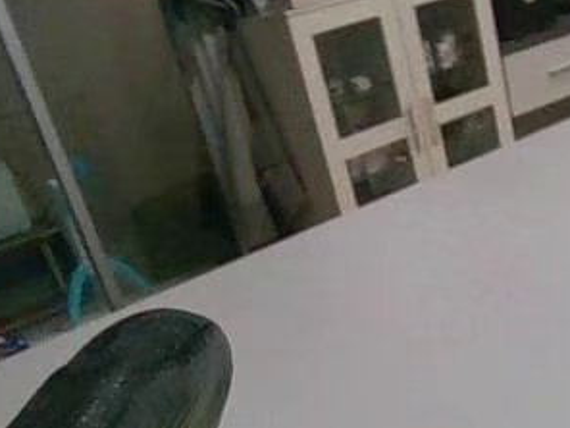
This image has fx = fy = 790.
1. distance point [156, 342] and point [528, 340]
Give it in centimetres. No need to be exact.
40
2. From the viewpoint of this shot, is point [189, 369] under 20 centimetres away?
yes
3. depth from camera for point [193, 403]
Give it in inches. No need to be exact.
4
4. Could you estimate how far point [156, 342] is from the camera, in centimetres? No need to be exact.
9
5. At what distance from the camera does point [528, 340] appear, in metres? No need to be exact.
0.45
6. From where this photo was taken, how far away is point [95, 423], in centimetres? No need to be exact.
7
